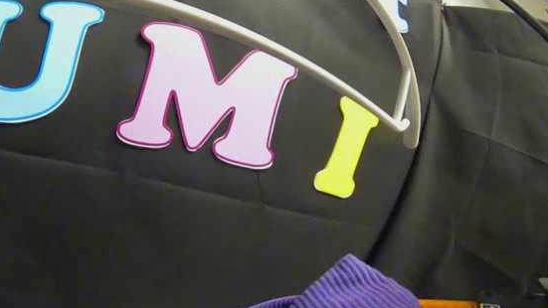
Looking through the camera, pixel (62, 216) is about 17.7 inches away.
From the lens, pixel (172, 279) is about 21.5 inches away.
From the camera, pixel (220, 281) is more distant than pixel (109, 117) by 3.7 inches.
The direct distance between pixel (172, 279) and pixel (73, 139) works out to 14.1 inches.
How much farther pixel (254, 191) is than pixel (73, 139) from the camera: 5.7 inches.
By my estimate, pixel (43, 282) is 17.0 inches from the camera.
Measured in 3D, the distance from pixel (43, 282) to pixel (220, 281) is 14.2 inches.
The segment joining pixel (109, 117) and pixel (254, 191) has a length of 12.1 inches.
